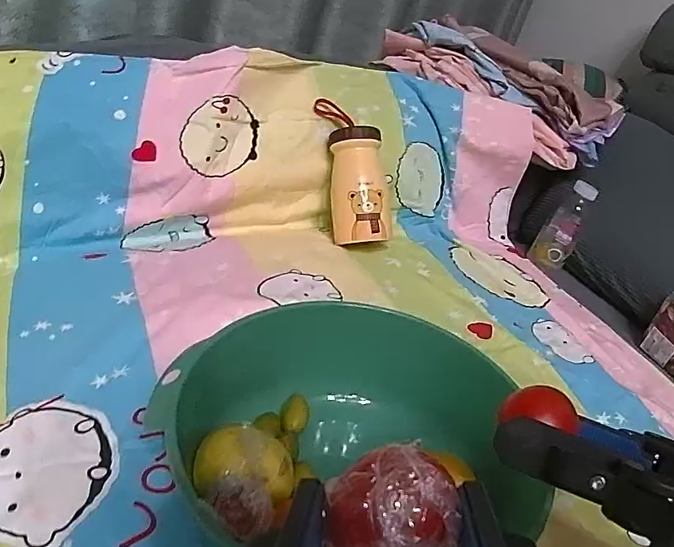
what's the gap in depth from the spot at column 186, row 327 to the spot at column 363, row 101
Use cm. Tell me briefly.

Looks like 24.9 centimetres.

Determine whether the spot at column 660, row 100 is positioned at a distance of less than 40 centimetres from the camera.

nope

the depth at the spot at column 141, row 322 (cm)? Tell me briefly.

Somewhere near 38.0 centimetres.

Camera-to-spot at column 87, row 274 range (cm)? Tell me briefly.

Its depth is about 43.3 centimetres.

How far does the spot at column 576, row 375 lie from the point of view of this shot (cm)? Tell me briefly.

Roughly 47.2 centimetres.

